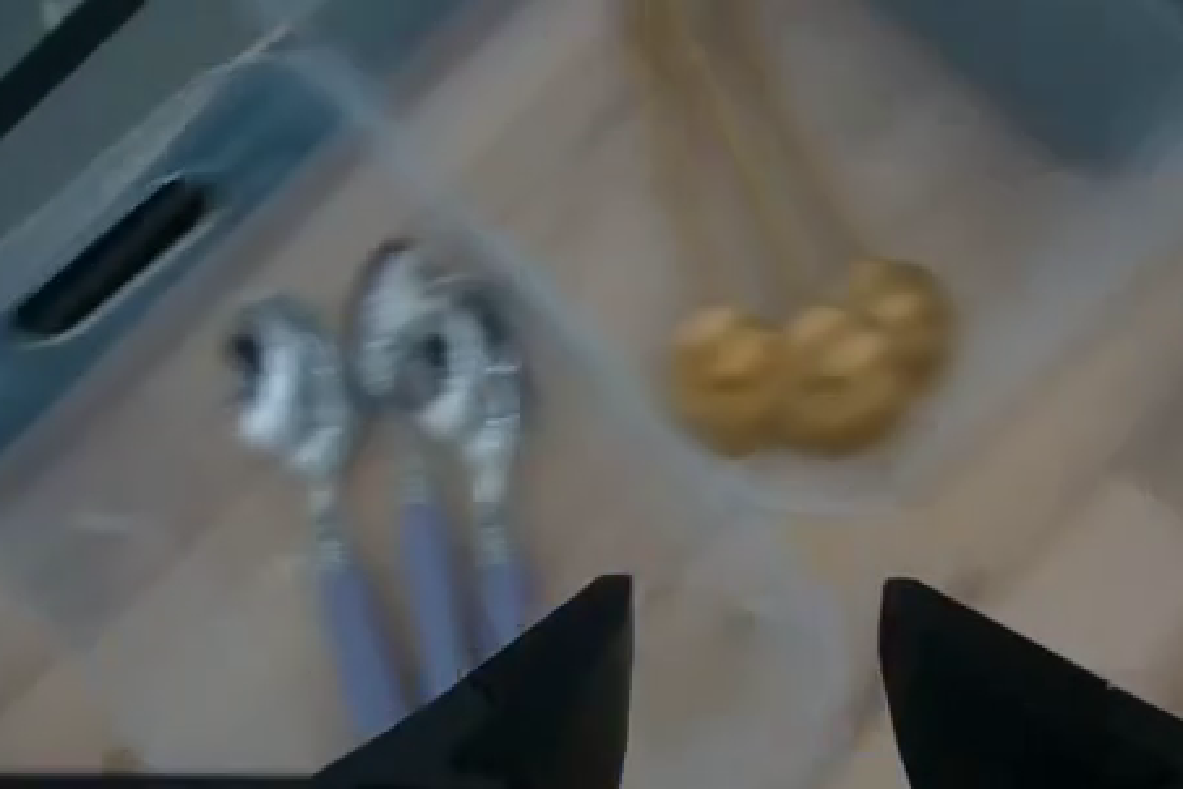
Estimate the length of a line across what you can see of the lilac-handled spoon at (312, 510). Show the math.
Actual size ≈ 13.0 cm
Opposite edges: (270, 298), (356, 728)
Size in pixels = √((356 − 270)² + (728 − 298)²) = 439 px
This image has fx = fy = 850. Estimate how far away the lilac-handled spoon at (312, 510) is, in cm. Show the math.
Depth = focal length × actual size / size in pixels = 850 × 13.0 / 439 = 25.2 cm
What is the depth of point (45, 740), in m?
0.24
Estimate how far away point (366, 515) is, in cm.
24.2
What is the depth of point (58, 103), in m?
0.26
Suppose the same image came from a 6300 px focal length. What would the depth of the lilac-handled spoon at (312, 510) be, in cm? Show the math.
Depth = focal length × actual size / size in pixels = 6300 × 13.0 / 439 = 186.6 cm
